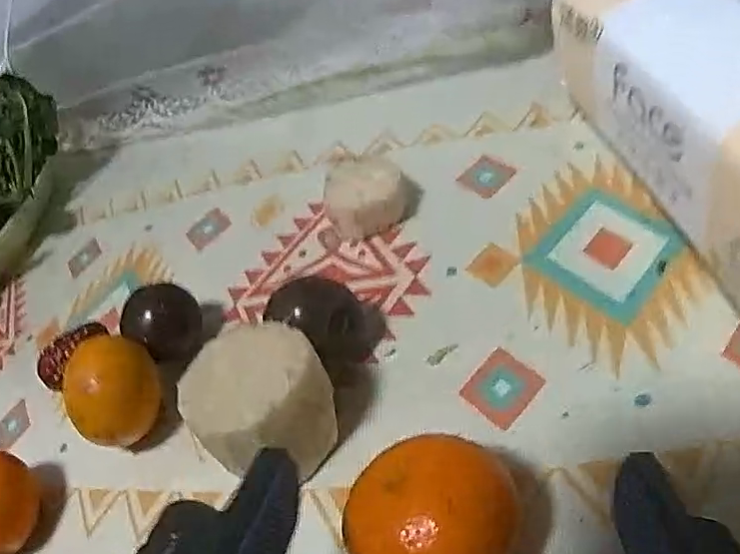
> If a person looks straight into the lens, is the beige cut chunk at pixel [254, 388] on their right side relative to the orange at pixel [431, 515]?
yes
> Suppose the image were accidentally flipped horizontally. Would the orange at pixel [431, 515] then show up to the left or right of the dark fruit at pixel [160, 316]?
left
